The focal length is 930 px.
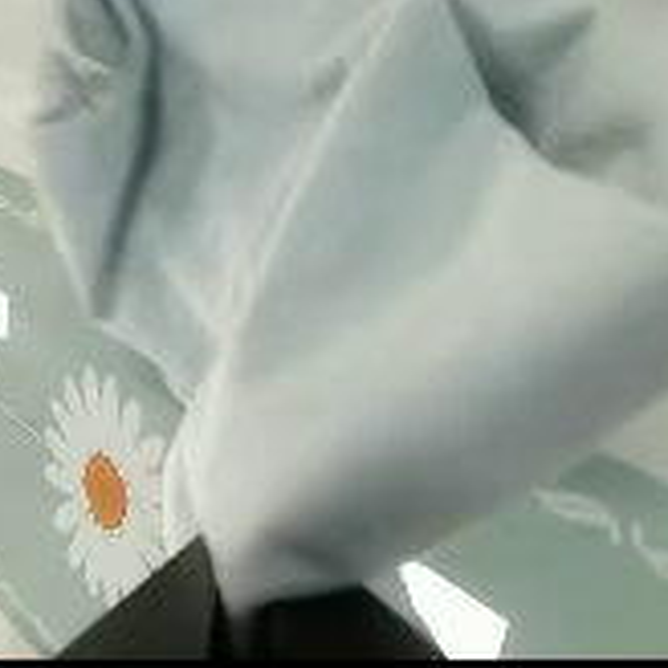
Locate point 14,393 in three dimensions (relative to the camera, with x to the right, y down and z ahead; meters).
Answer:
(-0.183, 0.034, 0.521)

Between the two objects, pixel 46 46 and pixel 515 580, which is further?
pixel 46 46

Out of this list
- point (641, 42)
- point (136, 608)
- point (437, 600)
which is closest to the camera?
point (136, 608)

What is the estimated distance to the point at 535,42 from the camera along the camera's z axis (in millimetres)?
258

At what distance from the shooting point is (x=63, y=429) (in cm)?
48.5

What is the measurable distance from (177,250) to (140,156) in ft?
0.149

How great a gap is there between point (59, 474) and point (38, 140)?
179mm

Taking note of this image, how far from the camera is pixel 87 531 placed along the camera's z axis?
1.575ft

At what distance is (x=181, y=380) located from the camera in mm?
393

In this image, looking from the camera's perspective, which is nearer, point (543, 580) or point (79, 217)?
point (543, 580)

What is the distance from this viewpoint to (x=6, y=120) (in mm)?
478

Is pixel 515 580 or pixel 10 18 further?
pixel 10 18

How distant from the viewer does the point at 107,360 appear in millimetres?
440

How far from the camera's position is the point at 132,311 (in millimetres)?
414

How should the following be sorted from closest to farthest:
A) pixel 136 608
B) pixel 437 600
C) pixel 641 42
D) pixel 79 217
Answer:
pixel 136 608, pixel 641 42, pixel 437 600, pixel 79 217

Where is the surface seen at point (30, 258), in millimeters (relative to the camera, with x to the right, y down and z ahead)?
(-160, -40, 483)

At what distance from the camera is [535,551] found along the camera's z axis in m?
0.284

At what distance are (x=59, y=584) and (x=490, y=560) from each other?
0.307 metres

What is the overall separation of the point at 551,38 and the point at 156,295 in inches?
8.13

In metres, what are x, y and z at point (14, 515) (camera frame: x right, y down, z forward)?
(-0.193, 0.110, 0.545)

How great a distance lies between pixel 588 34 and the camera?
0.246 metres

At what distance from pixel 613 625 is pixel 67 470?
31.1cm

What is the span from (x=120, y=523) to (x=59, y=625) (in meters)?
0.110
